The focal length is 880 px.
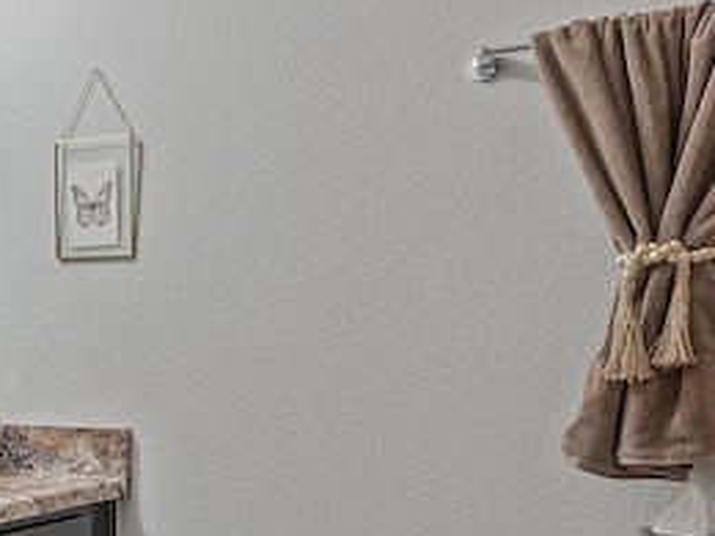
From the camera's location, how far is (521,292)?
153cm

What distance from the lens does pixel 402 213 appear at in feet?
5.35

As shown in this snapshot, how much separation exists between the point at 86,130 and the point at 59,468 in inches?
29.3

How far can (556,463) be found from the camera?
1475 mm

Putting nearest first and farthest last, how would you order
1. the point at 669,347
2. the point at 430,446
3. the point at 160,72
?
the point at 669,347
the point at 430,446
the point at 160,72

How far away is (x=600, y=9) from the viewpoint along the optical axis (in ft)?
5.06

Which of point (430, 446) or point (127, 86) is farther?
point (127, 86)

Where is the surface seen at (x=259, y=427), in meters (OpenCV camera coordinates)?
(-0.19, 0.32, 1.70)

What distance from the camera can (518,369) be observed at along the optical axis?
1519 millimetres

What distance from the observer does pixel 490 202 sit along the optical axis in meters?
1.57

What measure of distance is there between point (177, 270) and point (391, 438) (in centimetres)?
58

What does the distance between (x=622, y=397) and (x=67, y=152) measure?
129cm

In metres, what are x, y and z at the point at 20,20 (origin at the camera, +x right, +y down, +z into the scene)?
(-0.78, -0.56, 2.07)

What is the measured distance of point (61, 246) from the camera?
1.94m

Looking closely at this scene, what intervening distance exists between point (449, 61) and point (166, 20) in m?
0.63

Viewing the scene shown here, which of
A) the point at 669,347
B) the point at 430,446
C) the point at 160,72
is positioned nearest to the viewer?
the point at 669,347

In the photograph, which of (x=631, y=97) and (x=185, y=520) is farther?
(x=185, y=520)

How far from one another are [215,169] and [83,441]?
2.13ft

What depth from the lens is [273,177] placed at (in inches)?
68.6

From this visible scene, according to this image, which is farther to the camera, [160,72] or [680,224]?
[160,72]

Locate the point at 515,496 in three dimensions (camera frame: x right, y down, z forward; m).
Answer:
(0.27, 0.39, 1.50)

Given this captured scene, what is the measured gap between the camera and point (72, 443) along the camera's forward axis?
1.86 metres

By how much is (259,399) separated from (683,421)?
0.78 metres
